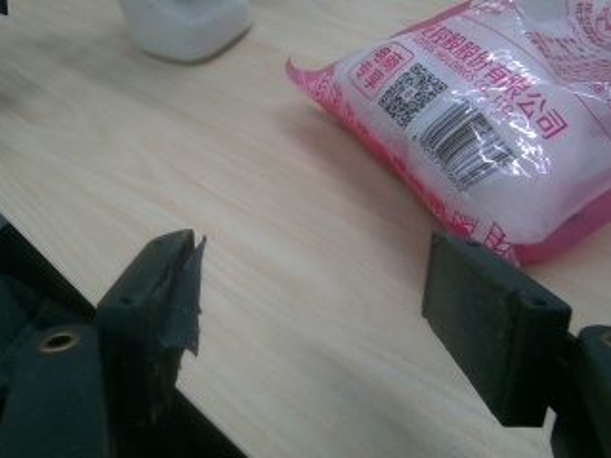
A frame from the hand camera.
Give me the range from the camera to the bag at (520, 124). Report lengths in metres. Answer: 0.140 meters.
